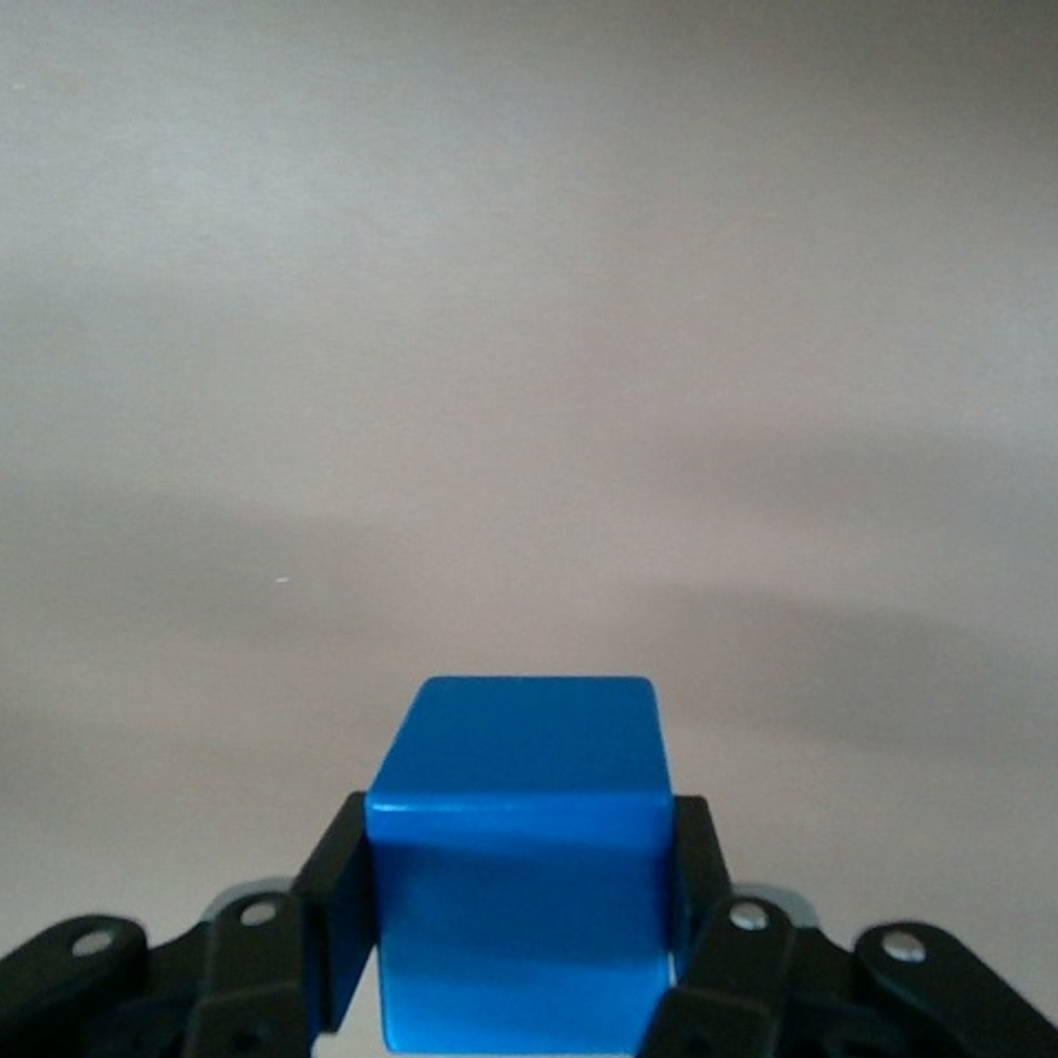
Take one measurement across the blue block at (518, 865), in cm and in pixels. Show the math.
Real span ≈ 4.7 cm
Endpoints: (373, 865), (671, 865)
Apparent span = 671 − 373 = 298 px
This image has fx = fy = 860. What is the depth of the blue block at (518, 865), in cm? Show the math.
Depth = focal length × real span / apparent span = 860 × 4.7 / 298 = 13.6 cm
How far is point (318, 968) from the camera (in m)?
0.119
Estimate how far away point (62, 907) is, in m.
0.415
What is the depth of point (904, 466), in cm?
34.6
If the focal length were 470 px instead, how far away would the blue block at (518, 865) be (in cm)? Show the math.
Depth = focal length × real span / apparent span = 470 × 4.7 / 298 = 7.4 cm
